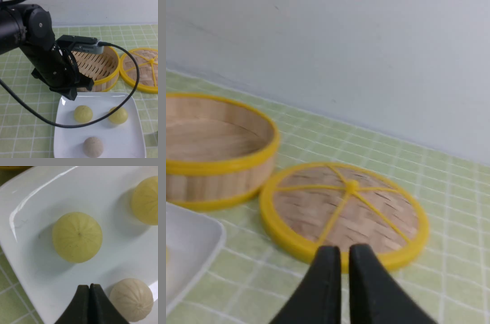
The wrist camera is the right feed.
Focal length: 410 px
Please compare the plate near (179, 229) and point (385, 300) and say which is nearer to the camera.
It's point (385, 300).
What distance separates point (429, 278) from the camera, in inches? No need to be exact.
That's 18 inches.
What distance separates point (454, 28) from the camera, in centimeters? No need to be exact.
Close to 68 centimeters.
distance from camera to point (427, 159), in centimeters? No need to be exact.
Roughly 74 centimeters.
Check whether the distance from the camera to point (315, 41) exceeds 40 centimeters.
yes
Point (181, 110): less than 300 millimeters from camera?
no
